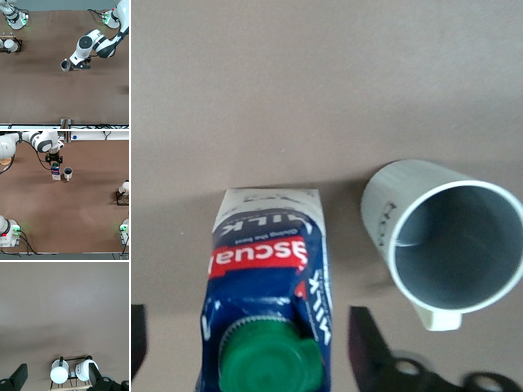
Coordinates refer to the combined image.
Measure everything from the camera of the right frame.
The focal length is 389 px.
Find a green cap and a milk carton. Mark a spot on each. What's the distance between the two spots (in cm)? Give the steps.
Green cap: at (270, 374), depth ~ 12.6 cm
Milk carton: at (265, 316), depth ~ 13.4 cm
Difference across the image ~ 1.7 cm
Depth difference = 13.4 - 12.6 = 0.8 cm
Distance = sqrt(difference across the image**2 + depth difference**2) = sqrt(1.7**2 + 0.8**2) = 1.9 cm
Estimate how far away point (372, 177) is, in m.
0.308
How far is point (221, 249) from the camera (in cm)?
16.3
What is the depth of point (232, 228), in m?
0.183
